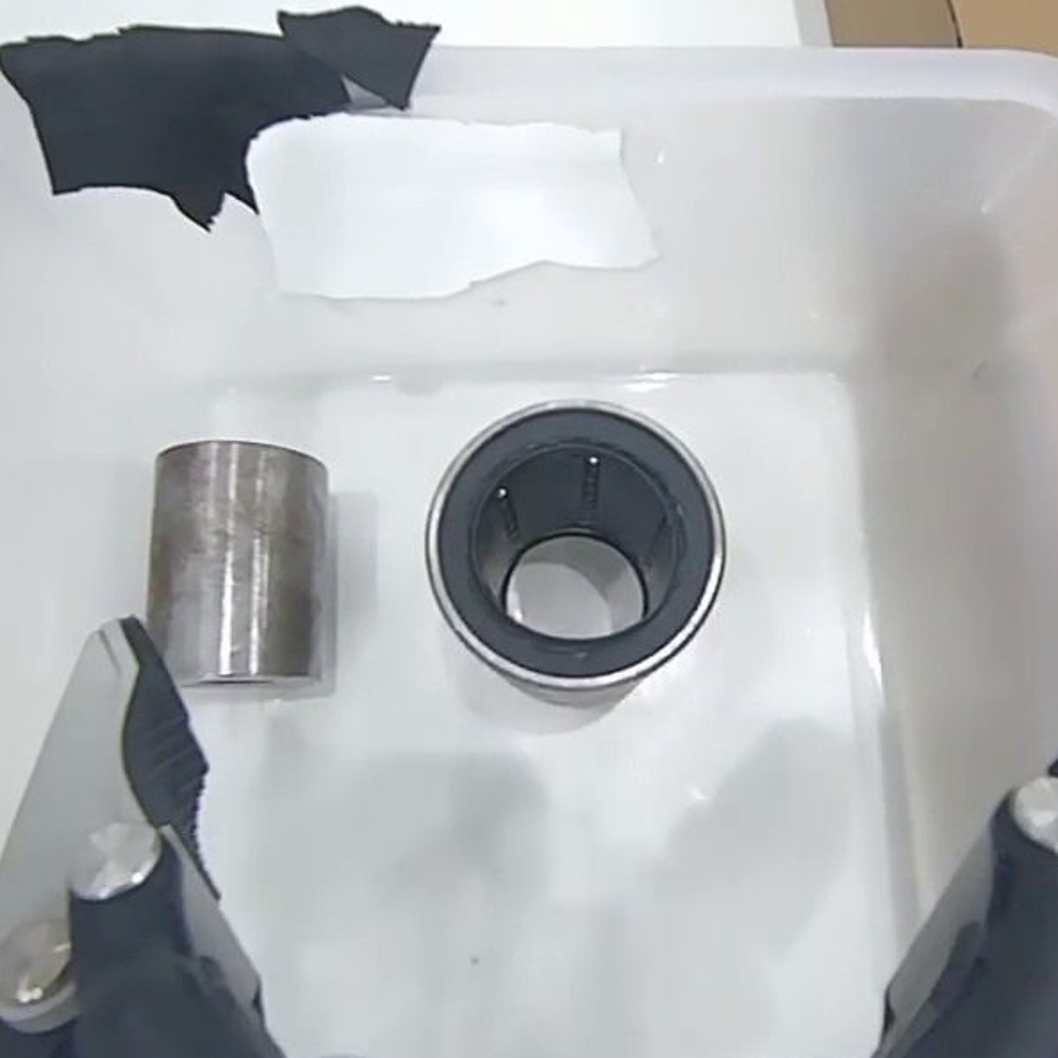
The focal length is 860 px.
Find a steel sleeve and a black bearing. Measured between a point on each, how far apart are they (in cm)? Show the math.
Steel sleeve: at (241, 566), depth ≈ 17.8 cm
Black bearing: at (573, 575), depth ≈ 21.5 cm
Difference in the image plane ≈ 6.7 cm
Depth difference = 21.5 - 17.8 = 3.7 cm
Distance = √(difference in the image plane² + depth difference²) = √(6.7² + 3.7²) = 7.7 cm
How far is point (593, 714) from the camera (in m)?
0.210
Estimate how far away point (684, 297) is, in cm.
19.5
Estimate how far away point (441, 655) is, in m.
0.211
